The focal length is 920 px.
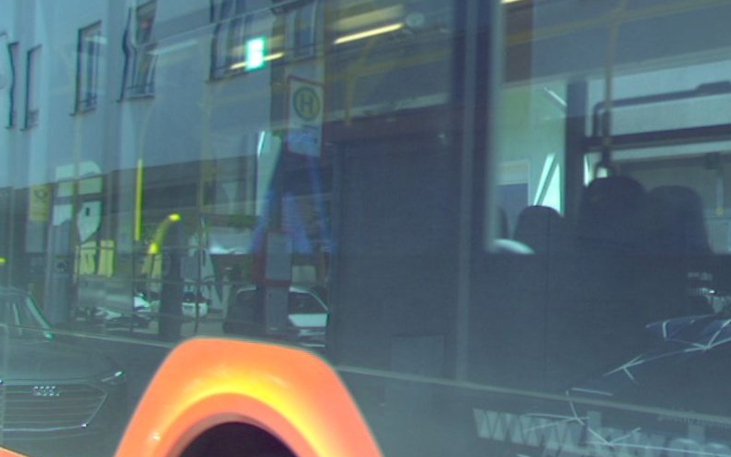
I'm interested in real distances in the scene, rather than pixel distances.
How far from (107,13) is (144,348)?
4.07 m

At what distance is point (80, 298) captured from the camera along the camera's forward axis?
3.19m

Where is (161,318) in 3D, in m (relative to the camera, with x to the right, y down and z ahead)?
(-1.38, 0.61, 6.84)

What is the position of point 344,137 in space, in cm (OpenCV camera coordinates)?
(-4, -21, 226)

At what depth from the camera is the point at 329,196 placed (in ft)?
8.37

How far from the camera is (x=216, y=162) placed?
8.96ft

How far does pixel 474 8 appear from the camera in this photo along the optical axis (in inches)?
76.2

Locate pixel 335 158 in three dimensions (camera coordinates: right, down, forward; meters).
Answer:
(-0.06, -0.16, 2.27)

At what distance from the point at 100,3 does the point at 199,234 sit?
0.99 metres

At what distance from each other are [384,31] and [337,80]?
0.43 metres

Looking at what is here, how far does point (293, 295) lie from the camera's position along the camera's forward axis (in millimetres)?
6631

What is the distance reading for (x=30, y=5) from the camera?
158 inches

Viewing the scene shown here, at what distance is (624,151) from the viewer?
1553 millimetres

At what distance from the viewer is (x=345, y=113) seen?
2.29 metres

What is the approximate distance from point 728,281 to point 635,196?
5.53 feet

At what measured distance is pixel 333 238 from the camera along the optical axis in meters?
2.62

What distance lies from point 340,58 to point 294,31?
2.66m
